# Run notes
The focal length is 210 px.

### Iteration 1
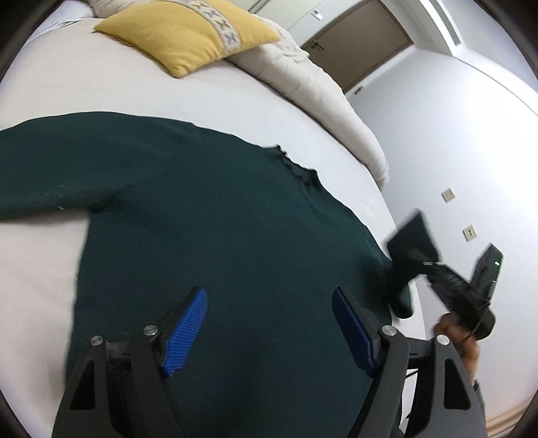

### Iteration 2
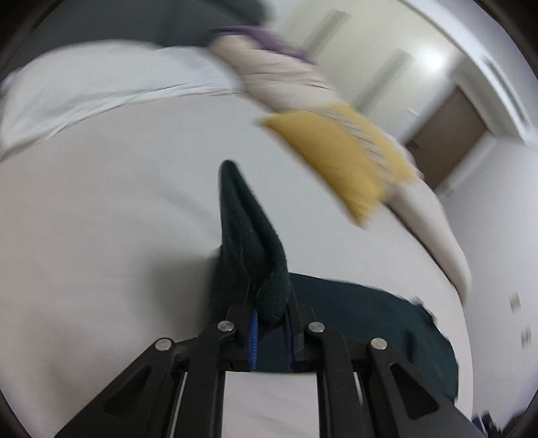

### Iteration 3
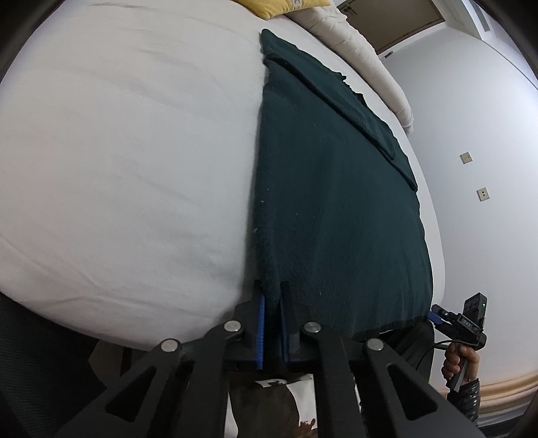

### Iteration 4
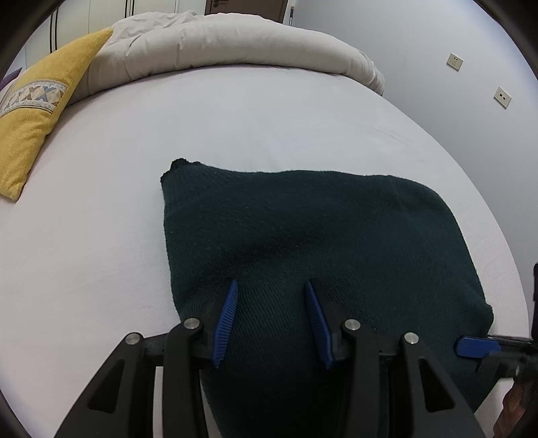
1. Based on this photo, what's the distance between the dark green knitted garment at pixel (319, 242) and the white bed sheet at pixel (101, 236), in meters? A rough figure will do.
0.16 metres
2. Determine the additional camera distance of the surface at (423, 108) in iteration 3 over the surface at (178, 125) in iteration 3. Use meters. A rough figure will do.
1.09 metres
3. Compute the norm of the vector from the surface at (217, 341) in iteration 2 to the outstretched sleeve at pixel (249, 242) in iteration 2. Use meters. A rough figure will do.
0.06 metres
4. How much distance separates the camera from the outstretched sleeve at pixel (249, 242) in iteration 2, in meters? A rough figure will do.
0.12 metres
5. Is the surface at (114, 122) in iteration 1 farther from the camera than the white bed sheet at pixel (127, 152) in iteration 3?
yes
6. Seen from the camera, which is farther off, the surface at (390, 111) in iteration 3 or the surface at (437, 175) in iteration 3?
the surface at (437, 175) in iteration 3
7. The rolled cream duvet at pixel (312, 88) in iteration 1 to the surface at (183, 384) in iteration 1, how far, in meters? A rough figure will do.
0.75 metres
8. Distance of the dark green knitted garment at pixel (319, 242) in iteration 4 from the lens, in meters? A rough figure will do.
0.13 metres
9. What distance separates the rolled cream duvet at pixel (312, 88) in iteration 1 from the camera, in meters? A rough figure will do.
0.55 metres
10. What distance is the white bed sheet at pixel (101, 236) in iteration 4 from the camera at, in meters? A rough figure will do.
0.12 metres
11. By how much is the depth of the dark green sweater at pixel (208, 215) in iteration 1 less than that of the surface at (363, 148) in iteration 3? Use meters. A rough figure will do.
0.09 metres
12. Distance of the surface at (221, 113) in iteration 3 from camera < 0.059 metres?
no
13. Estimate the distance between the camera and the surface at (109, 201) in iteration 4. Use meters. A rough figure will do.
0.14 metres
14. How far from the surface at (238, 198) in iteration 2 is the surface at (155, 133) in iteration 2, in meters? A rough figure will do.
0.27 metres
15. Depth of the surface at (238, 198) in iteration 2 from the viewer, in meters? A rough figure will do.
0.13 metres
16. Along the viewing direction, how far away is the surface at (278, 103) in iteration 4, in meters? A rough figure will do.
0.26 metres
